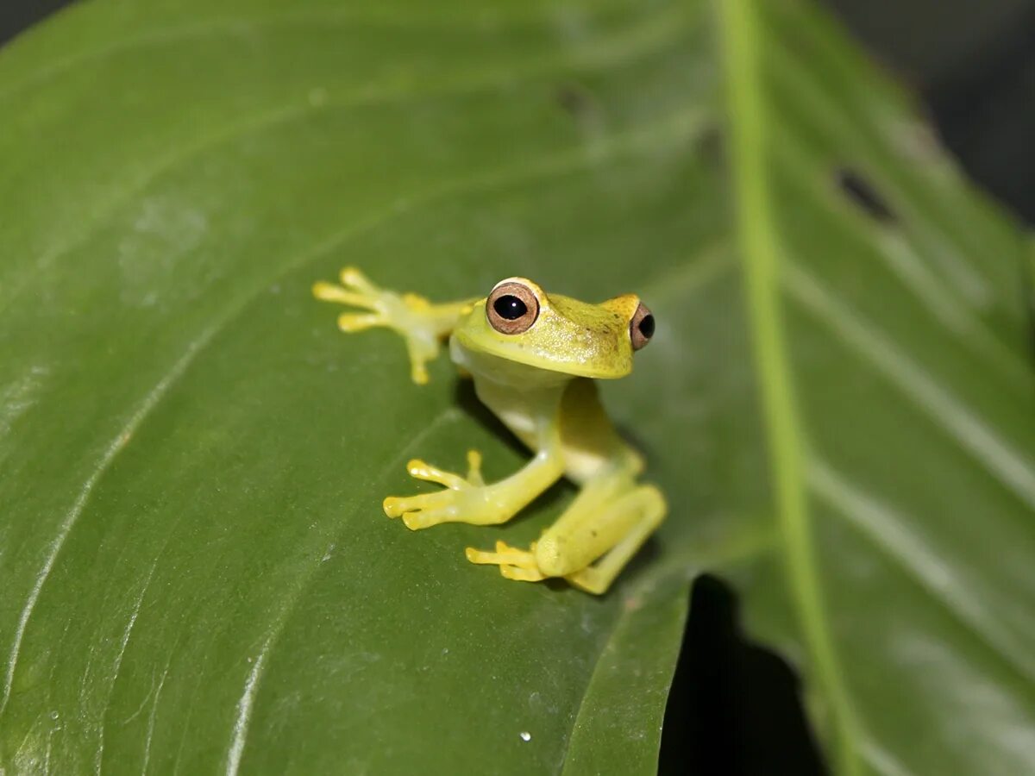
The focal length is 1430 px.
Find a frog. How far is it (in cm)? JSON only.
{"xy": [539, 409], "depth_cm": 9.1}
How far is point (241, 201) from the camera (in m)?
0.090
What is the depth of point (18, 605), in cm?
7.5
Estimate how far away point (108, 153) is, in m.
0.087
